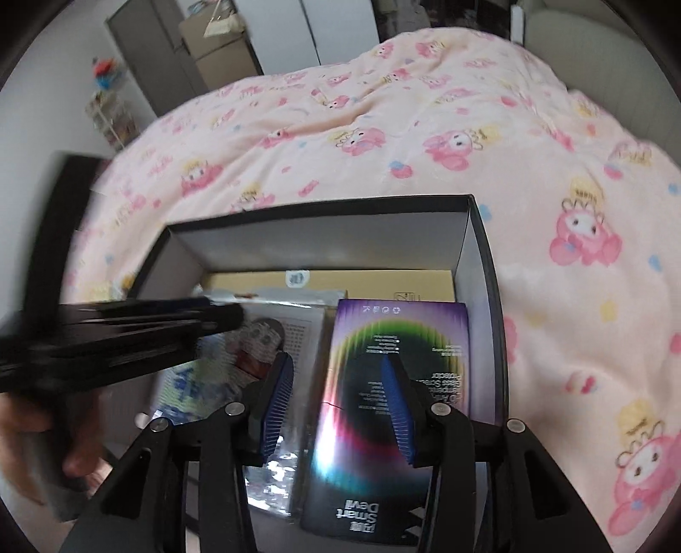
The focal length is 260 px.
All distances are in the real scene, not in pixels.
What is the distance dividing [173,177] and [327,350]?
47.6 cm

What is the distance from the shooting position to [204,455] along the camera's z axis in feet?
0.173

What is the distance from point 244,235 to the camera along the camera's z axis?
0.751 ft

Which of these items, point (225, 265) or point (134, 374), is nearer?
point (134, 374)

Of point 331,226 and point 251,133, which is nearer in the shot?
point 331,226

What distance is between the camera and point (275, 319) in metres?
0.214

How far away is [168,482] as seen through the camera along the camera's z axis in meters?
0.044

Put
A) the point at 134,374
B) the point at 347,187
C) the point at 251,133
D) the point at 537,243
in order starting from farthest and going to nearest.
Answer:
1. the point at 251,133
2. the point at 347,187
3. the point at 537,243
4. the point at 134,374

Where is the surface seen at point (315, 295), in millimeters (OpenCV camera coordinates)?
(-19, 3, 235)

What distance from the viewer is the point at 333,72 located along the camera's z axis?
23.62 inches

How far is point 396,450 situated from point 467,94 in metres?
0.507

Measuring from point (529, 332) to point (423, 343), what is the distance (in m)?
0.099

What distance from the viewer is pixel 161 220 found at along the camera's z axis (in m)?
0.397

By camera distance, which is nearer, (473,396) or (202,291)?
(473,396)

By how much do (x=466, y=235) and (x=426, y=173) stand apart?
0.385ft

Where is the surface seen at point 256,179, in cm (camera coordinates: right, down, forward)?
(-13.1, -18.4, 38.8)

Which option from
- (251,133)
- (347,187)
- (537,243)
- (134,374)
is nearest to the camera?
(134,374)

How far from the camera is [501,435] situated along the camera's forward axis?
59mm

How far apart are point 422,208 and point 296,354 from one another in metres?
0.143

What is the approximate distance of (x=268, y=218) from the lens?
206 millimetres

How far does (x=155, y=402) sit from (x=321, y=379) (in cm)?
18.1

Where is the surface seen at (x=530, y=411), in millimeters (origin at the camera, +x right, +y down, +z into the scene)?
(149, 92, 145)

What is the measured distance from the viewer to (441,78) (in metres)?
0.415
